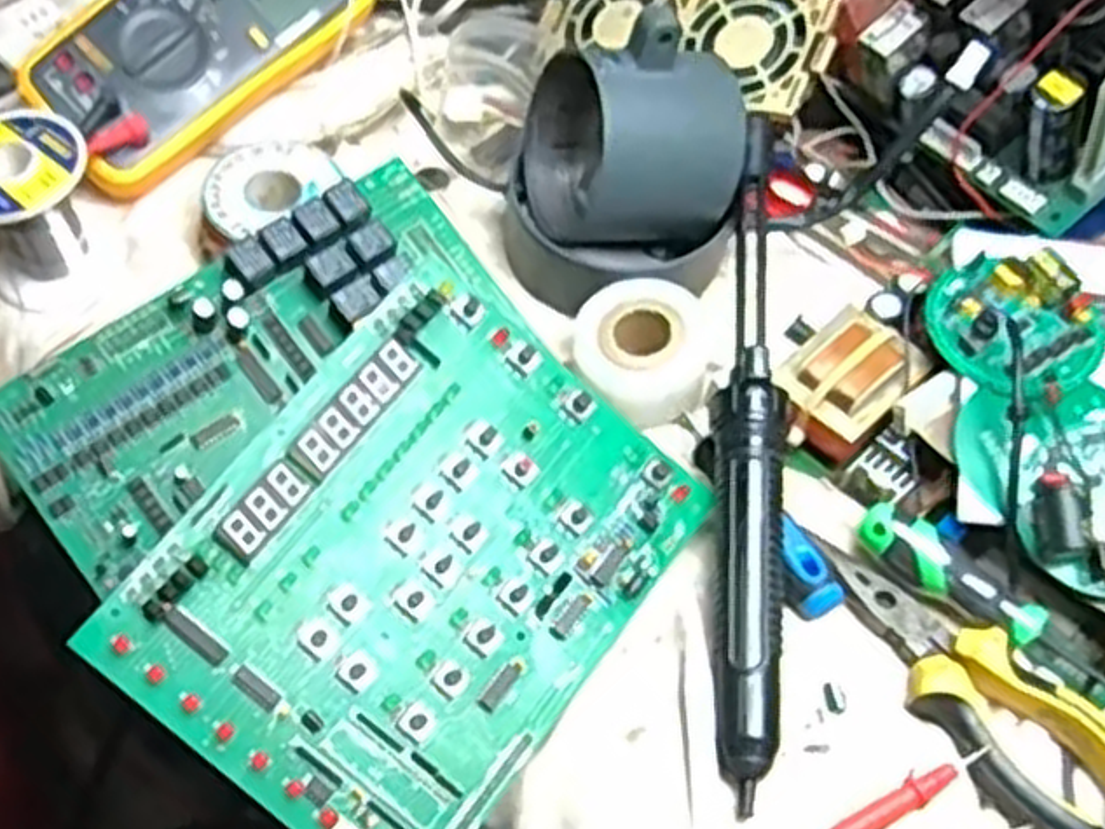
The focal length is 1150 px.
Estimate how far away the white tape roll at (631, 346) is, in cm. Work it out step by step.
Opposite edges: (643, 278), (643, 431)
True size: about 6.9 cm
Apparent size = 431 - 278 = 153 px
Distance from the camera = focal length * true size / apparent size = 1150 * 6.9 / 153 = 51.9 cm
